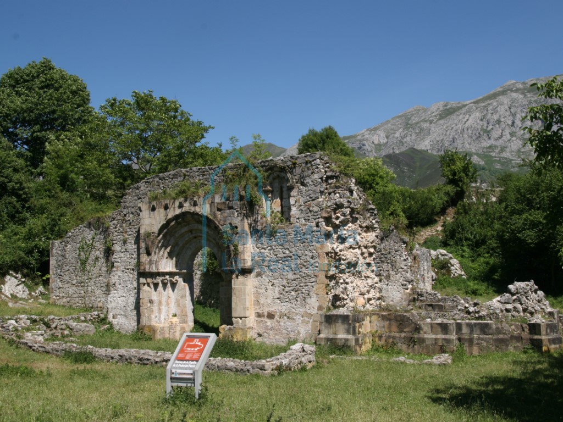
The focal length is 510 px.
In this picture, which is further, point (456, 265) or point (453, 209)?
point (453, 209)

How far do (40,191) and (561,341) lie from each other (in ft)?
82.8

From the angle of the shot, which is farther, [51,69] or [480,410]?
[51,69]

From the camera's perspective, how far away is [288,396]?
25.7ft

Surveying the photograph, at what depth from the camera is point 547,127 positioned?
7.38 m

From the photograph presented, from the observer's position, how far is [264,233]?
1415 centimetres

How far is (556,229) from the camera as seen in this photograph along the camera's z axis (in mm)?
21688

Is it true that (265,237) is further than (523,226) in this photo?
No

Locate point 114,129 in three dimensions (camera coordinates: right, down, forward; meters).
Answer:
(-8.98, -4.39, 27.74)

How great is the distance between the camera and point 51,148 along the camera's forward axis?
1161 inches

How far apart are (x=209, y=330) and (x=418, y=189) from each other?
2417cm

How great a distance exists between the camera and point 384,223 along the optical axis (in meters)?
17.0

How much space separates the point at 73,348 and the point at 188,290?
4732mm

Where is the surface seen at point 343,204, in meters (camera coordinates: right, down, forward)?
(1.60, -0.16, 13.26)

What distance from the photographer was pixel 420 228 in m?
34.3

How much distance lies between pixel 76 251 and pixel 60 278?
140cm

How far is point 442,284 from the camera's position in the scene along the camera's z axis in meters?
23.6

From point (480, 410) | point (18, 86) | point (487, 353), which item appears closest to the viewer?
point (480, 410)

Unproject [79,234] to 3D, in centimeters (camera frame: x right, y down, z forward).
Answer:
(-755, 87, 1930)

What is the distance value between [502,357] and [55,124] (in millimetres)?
30776

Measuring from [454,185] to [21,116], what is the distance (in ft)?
95.1

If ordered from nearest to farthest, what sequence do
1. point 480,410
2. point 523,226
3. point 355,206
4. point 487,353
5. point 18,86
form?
1. point 480,410
2. point 487,353
3. point 355,206
4. point 523,226
5. point 18,86

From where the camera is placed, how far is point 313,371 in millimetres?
10022
